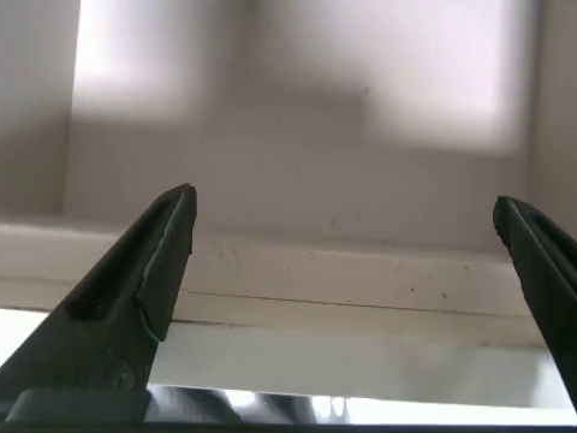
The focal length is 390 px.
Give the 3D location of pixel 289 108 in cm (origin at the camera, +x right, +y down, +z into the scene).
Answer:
(0.1, -7.6, 27.7)

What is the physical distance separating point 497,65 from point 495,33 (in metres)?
0.024

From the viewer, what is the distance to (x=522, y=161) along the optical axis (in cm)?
27.0

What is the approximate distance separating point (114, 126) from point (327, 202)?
15.7 cm

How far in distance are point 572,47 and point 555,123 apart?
0.157 feet

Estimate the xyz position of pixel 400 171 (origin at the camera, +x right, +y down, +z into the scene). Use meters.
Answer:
(0.080, -0.032, 0.274)

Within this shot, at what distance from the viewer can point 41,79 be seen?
0.815 feet

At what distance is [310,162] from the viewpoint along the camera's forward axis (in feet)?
0.908

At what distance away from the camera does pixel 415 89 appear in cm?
27.2

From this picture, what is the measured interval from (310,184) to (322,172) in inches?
0.47

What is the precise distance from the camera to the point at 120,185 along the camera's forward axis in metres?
0.281

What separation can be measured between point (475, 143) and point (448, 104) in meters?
0.034

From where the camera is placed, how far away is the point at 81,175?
0.924 feet

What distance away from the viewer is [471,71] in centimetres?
27.0

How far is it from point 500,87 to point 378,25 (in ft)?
0.324

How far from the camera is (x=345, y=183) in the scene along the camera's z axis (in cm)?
27.6

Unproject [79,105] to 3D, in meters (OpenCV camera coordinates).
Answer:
(-0.143, -0.077, 0.281)

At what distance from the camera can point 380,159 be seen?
275mm
